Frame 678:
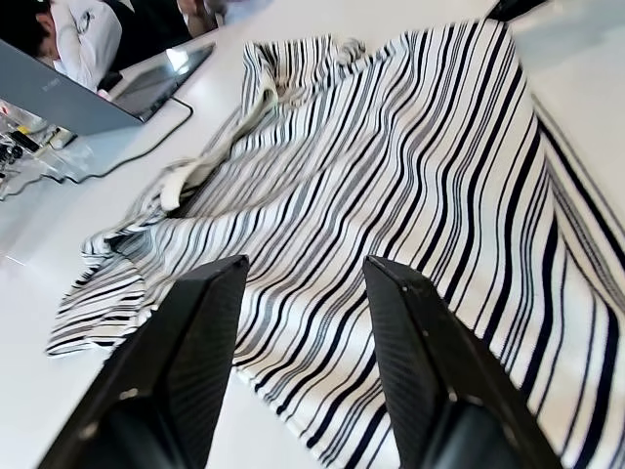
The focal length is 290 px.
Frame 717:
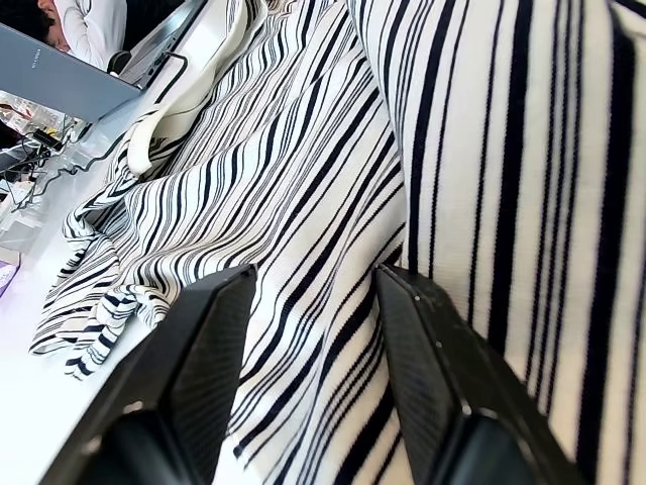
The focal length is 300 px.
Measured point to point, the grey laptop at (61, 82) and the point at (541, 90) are 0.692 m apart.
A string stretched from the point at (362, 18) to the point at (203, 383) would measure 0.149 m.
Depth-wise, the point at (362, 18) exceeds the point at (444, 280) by 0.042 m.
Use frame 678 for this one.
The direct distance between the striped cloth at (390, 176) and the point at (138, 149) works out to 0.449 m.
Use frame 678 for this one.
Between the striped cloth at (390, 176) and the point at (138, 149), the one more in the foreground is the striped cloth at (390, 176).
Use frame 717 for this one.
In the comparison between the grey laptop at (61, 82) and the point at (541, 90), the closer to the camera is the point at (541, 90).
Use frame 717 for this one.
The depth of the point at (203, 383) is 0.064 m.
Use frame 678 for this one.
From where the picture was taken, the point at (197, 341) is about 0.064 m away.
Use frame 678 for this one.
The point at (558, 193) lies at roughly 0.152 m from the camera.
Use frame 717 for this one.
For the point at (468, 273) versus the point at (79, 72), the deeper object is the point at (79, 72).
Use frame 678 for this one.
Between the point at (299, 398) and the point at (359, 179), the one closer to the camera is the point at (299, 398).
